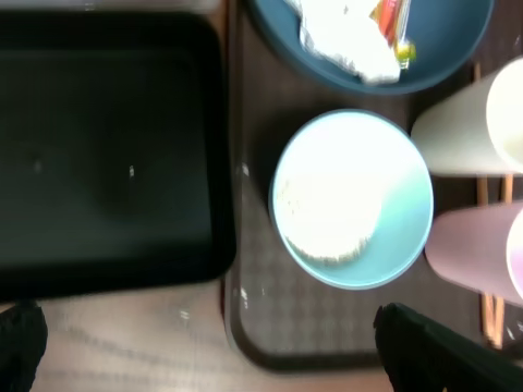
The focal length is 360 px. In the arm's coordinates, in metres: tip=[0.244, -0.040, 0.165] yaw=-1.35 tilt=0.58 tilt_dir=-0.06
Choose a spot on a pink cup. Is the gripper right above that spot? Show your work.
Pink cup: at (491, 243)
Where the gripper would land: (167, 263)
Error right in the picture: about 0.206 m
Error up in the picture: about 0.016 m
Picture right, in the arm's axes = (cos(yaw), sin(yaw)) = (cos(-1.35), sin(-1.35)) = (0.219, -0.976)
Picture up, in the arm's axes = (-sin(yaw), cos(yaw)) = (0.976, 0.219)
Move = error right * picture right + error up * picture up = 0.206 * (0.219, -0.976) + 0.016 * (0.976, 0.219) = (0.061, -0.198) m
Target = tip + move = (0.244, -0.040) + (0.061, -0.198) = (0.305, -0.238) m
Distance to move = sqrt(0.061^2 + (-0.198)^2) = 0.207 m
Lined up (within 0.02 m)? 0.207 >= 0.02, so no
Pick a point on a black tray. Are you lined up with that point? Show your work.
Black tray: at (46, 180)
Where the gripper would land: (167, 263)
Error right in the picture: about -0.088 m
Error up in the picture: about 0.060 m
Picture right, in the arm's axes = (cos(yaw), sin(yaw)) = (cos(-1.35), sin(-1.35)) = (0.219, -0.976)
Picture up, in the arm's axes = (-sin(yaw), cos(yaw)) = (0.976, 0.219)
Move = error right * picture right + error up * picture up = -0.088 * (0.219, -0.976) + 0.060 * (0.976, 0.219) = (0.039, 0.099) m
Target = tip + move = (0.244, -0.040) + (0.039, 0.099) = (0.283, 0.059) m
Distance to move = sqrt(0.039^2 + 0.099^2) = 0.106 m
Lined up (within 0.02 m)? 0.106 >= 0.02, so no
